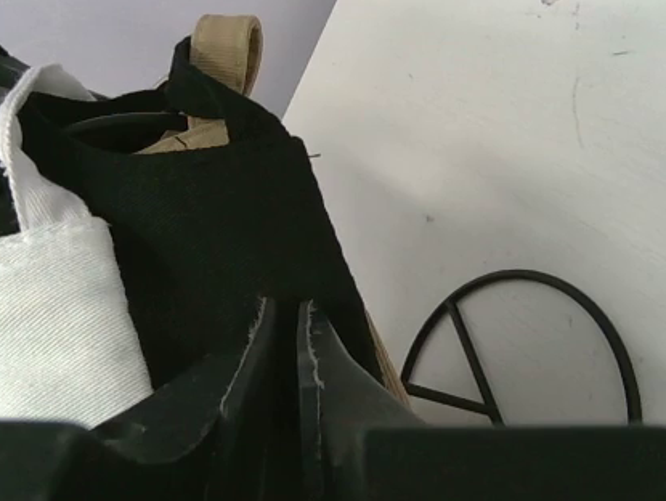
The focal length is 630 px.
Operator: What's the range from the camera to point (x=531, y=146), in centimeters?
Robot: About 33.5 cm
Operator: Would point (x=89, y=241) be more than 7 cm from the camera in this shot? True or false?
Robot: True
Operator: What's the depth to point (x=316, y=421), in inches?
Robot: About 3.2 in
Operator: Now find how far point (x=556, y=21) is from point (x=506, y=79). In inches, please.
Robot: About 1.6 in
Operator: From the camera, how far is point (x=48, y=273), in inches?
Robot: About 5.6 in
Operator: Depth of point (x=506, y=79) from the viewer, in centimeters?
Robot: About 36.4 cm
